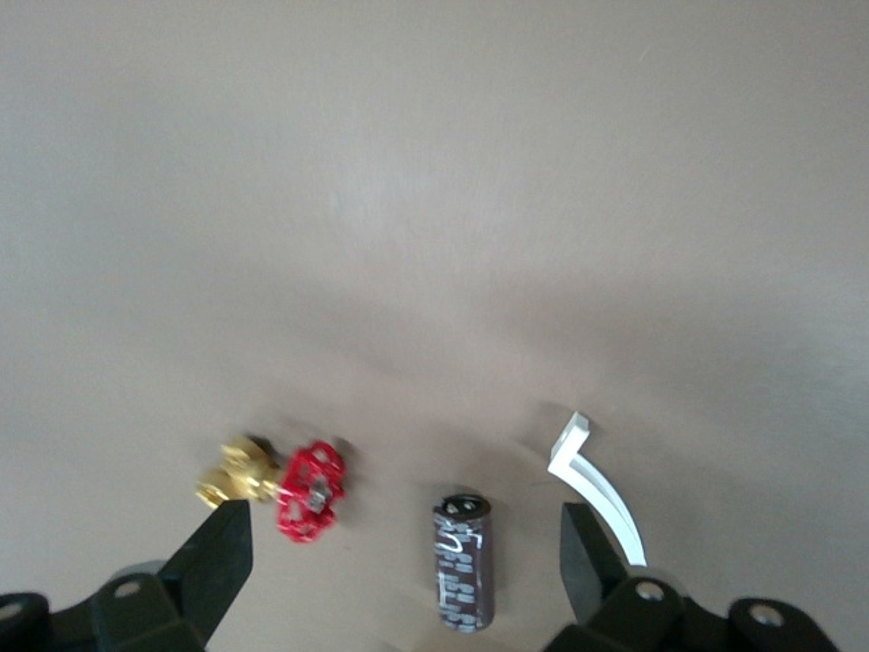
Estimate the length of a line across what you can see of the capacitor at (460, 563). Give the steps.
Real size ≈ 3.0 cm
Edges: (436, 564), (493, 562)
Apparent size = √((493 - 436)² + (564 - 562)²) = 57 px
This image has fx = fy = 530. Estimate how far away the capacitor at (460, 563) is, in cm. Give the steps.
Depth = focal length · real size / apparent size = 530 · 3.0 / 57 = 27.9 cm
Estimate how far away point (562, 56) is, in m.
0.245
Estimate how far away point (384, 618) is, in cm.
30.4
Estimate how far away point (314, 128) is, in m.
0.276
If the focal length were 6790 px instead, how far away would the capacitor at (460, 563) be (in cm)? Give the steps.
Depth = focal length · real size / apparent size = 6790 · 3.0 / 57 = 357.4 cm
